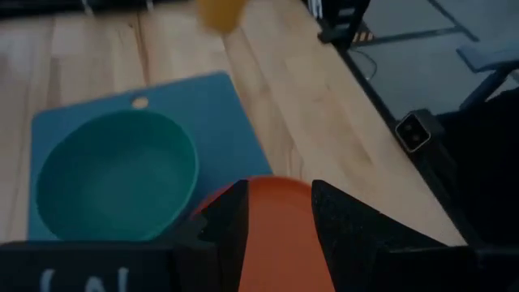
How far is the plate near (280, 244) beyond where the jaws currently end, along the gripper axis? Reply in plain English.

Estimated 5.2 in.

From the camera's perspective on the wrist, up or down to point at the plate near (280, 244)? Reply in plain English.

Down, toward the plate near (280, 244).

